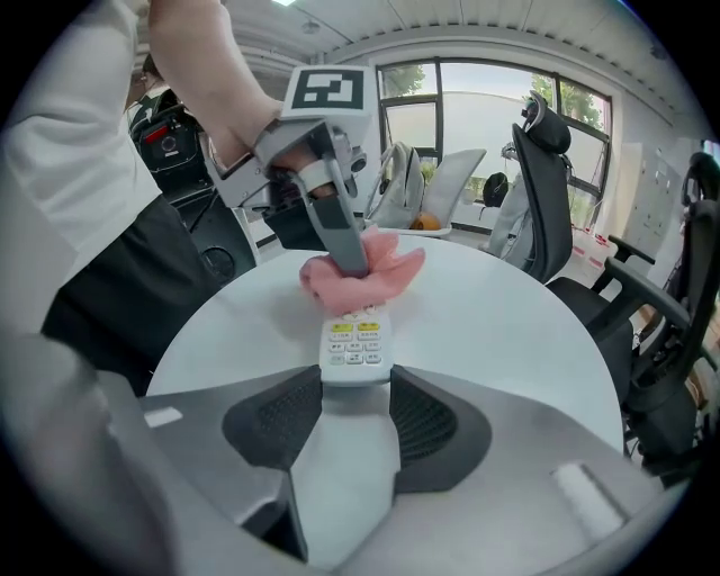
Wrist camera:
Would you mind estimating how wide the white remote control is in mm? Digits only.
50
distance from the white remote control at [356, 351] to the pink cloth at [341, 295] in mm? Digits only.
45
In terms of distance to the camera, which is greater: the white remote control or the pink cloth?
pink cloth
